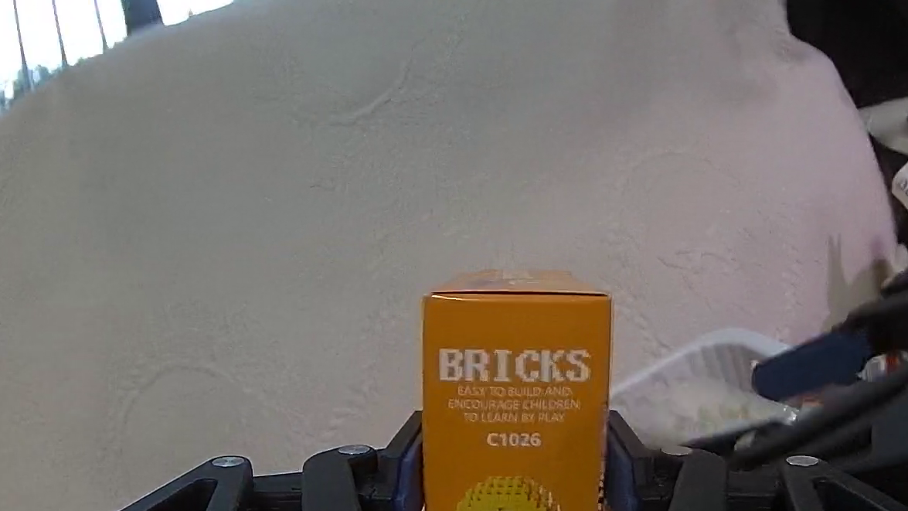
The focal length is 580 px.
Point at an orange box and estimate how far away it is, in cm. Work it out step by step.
Position in the image: (513, 348)
Opposite edges: (423, 426), (604, 429)
Span in pixels = sqrt((604 - 423)^2 + (429 - 426)^2) = 181 px
Real span: about 3.7 cm
Depth = focal length * real span / span in pixels = 580 * 3.7 / 181 = 11.9 cm
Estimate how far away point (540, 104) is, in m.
0.41
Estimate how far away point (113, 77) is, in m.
0.36
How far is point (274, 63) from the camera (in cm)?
37.8
